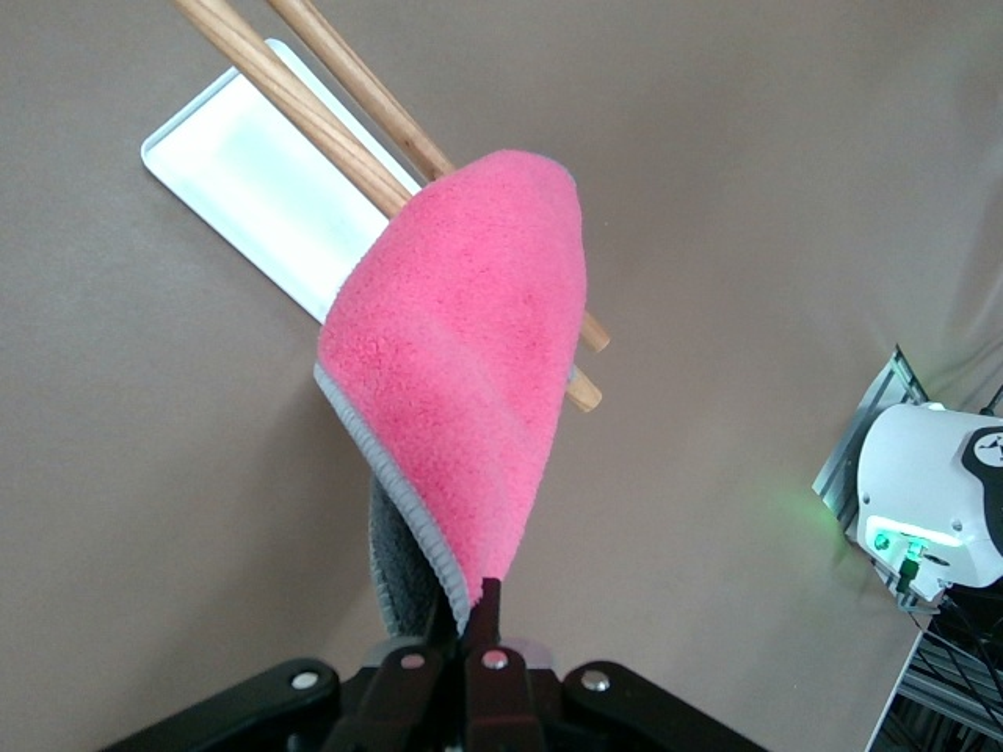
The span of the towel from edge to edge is 2.7 inches.
